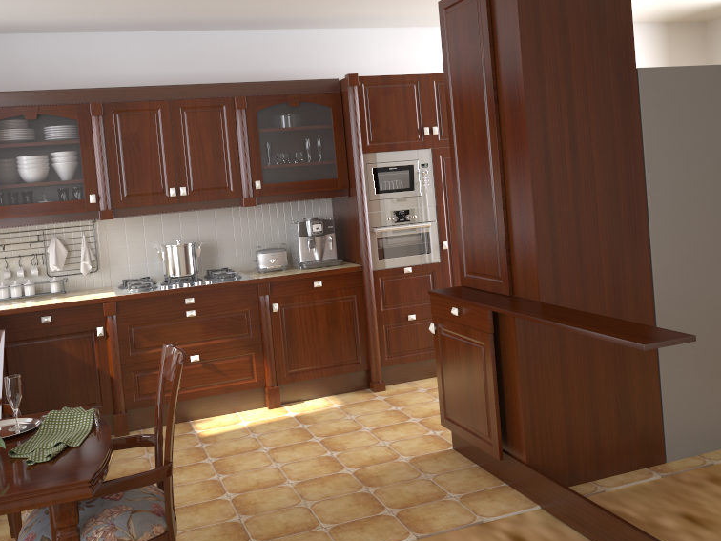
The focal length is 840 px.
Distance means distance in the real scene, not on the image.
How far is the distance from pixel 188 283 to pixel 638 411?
2727 mm

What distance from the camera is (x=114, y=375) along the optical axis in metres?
5.01

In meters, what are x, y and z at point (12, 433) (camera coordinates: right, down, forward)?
(-0.95, 0.44, 2.39)

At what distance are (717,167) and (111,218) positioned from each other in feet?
11.0

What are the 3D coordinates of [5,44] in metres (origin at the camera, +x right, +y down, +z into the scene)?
(-2.20, -1.40, 5.23)

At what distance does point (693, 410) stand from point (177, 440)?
9.01ft

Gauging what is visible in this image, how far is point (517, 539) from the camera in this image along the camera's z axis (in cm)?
319

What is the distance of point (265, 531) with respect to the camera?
3473mm

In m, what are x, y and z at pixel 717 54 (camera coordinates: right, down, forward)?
(2.99, -1.80, 6.81)

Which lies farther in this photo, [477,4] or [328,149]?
[328,149]

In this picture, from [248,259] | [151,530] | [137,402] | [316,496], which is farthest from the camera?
[248,259]

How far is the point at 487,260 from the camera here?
3.86m

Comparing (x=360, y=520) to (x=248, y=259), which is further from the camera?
(x=248, y=259)

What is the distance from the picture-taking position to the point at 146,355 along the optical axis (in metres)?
5.08

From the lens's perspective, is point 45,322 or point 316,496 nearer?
point 316,496

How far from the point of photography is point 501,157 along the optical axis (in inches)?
143

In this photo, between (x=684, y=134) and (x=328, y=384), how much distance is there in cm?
278

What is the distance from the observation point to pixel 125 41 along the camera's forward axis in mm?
5447

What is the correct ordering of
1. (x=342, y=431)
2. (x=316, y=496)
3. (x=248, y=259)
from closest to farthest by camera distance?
(x=316, y=496) → (x=342, y=431) → (x=248, y=259)

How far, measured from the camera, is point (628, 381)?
12.0 ft

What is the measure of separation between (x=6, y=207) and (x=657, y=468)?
3.72 m

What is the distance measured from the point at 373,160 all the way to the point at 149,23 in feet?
5.39

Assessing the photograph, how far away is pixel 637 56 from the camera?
669 cm
